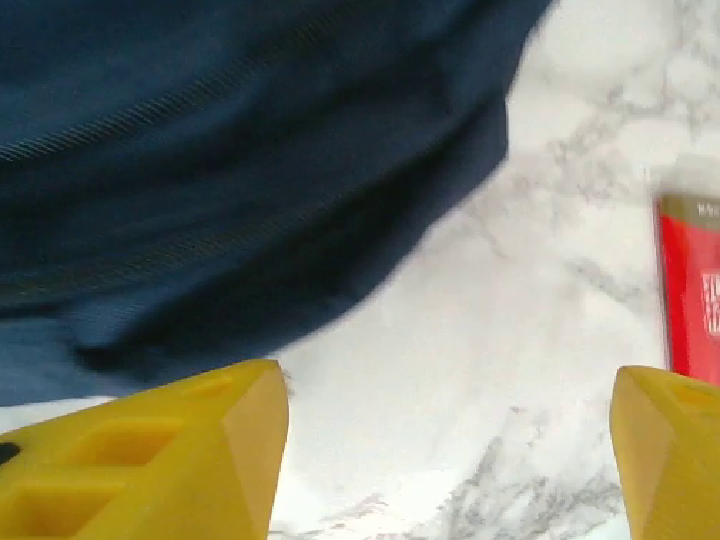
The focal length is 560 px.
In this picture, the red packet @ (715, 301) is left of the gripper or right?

right

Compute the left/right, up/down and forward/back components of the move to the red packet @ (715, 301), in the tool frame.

right 5.7 in, then down 4.6 in, then forward 7.0 in

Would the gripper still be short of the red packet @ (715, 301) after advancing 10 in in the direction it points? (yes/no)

no

